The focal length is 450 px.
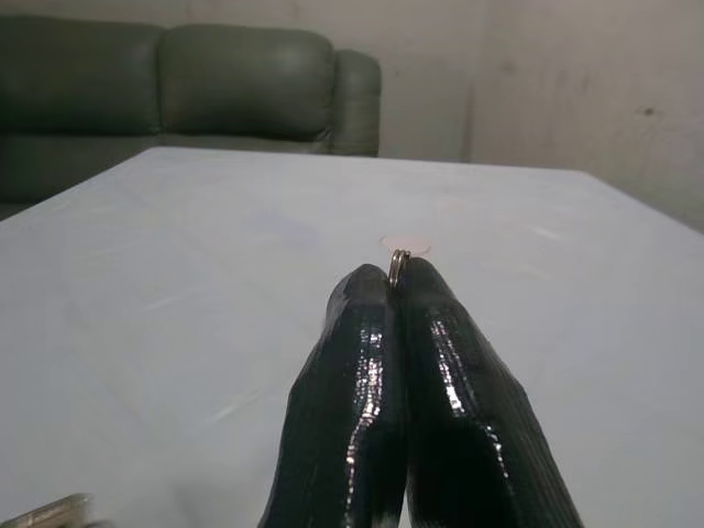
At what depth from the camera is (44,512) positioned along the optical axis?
0.491ft

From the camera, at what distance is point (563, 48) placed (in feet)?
3.275

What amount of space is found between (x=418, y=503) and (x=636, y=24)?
101.3 centimetres

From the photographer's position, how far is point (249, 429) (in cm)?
20.0

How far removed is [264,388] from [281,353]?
1.22 inches

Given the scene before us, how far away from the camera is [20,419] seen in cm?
19.9

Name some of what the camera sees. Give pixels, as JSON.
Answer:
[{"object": "thin metal ring", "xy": [398, 265]}]

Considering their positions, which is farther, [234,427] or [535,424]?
[234,427]

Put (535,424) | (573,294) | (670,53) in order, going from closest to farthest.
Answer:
1. (535,424)
2. (573,294)
3. (670,53)

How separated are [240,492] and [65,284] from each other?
22.5 cm

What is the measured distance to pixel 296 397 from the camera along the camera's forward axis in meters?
0.065

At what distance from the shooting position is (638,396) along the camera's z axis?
9.28 inches

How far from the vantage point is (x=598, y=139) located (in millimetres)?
877

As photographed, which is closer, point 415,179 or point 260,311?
point 260,311

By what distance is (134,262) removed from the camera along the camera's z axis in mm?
353

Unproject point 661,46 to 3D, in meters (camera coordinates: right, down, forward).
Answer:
(0.535, -0.368, 0.779)

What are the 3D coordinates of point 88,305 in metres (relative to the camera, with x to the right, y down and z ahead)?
(-0.171, 0.030, 0.289)

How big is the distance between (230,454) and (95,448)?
56mm
